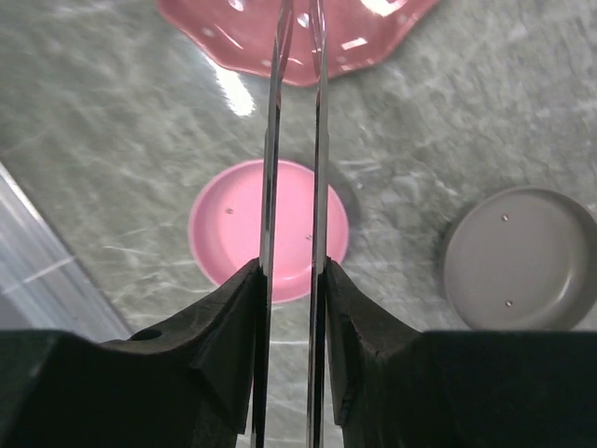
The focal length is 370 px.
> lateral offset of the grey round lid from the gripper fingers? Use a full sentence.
Centering the tool tip on the grey round lid calls for a sideways translation of 0.166 metres right.
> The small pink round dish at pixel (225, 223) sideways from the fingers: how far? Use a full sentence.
The lateral shift required before the jaws line up with the small pink round dish at pixel (225, 223) is 0.056 metres left.
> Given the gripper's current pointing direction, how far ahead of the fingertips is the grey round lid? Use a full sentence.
Counting only the direction the gripper points, the grey round lid is ahead of the jaw tips by 0.072 metres.
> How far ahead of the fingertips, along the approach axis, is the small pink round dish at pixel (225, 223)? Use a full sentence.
The gripper's remaining advance to be level with the small pink round dish at pixel (225, 223) is 0.096 metres.
